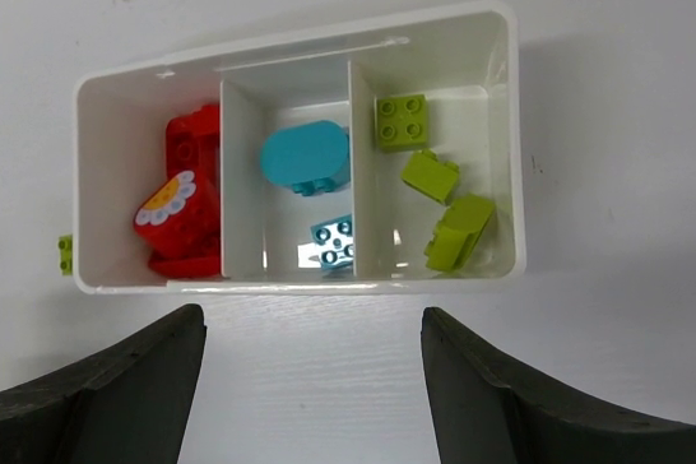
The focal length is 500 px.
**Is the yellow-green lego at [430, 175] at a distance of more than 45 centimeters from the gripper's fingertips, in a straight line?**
No

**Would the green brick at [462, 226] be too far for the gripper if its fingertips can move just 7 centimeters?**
Yes

